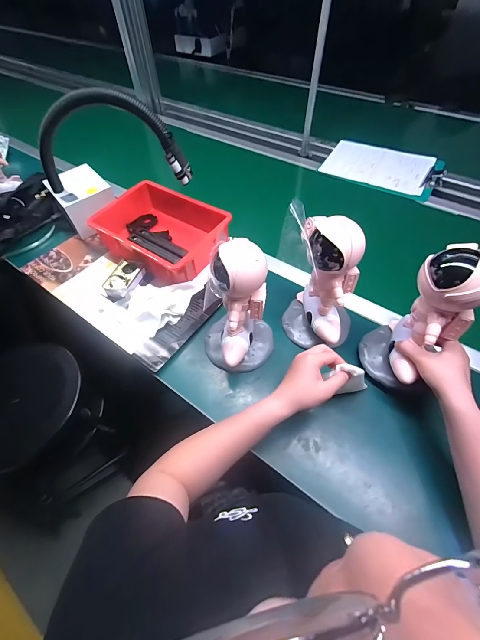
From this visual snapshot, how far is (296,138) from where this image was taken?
1.02 metres

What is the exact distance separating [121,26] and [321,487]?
4.552 feet

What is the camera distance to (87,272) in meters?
0.69

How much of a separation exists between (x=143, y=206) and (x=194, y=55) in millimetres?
1133

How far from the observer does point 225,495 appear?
1.691 ft

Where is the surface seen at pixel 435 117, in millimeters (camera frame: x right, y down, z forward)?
(708, -735, 1099)

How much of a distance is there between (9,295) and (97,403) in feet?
1.21

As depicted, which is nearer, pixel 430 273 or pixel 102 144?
pixel 430 273

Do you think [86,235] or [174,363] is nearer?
[174,363]

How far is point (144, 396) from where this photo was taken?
0.87m

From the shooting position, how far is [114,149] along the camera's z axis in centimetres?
118.4

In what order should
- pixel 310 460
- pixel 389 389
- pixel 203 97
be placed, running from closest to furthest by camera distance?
pixel 310 460 < pixel 389 389 < pixel 203 97

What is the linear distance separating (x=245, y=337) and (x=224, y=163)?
918 mm

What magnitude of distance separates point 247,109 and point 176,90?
42.0cm

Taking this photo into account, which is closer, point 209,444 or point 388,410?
point 209,444

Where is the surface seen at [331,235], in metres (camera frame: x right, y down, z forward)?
(0.131, -0.123, 0.435)

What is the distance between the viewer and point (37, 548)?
0.77 meters

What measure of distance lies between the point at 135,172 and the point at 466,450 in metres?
1.40

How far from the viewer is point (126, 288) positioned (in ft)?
2.01

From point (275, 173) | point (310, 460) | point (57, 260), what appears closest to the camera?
point (310, 460)

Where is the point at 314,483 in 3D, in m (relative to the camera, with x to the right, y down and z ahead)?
(0.109, 0.242, 0.451)

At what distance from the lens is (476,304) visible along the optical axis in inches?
15.49

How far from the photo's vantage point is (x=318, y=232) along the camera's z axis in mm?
455
